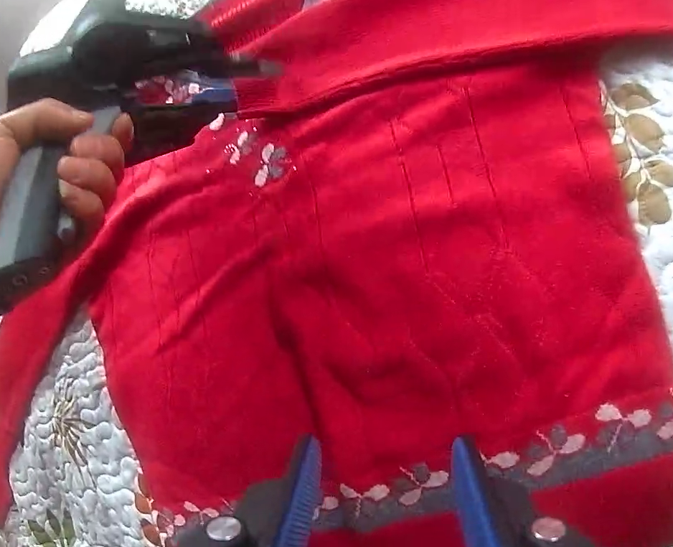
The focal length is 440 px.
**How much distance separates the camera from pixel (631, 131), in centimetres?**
20.5cm or so.

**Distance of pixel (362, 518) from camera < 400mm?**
Yes

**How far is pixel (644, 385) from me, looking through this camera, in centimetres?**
It's about 17.9cm away.

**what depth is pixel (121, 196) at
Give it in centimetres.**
About 36.1cm from the camera.

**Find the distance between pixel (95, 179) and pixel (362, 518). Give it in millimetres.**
Around 241mm, point to point.

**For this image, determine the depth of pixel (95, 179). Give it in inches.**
About 7.7in.

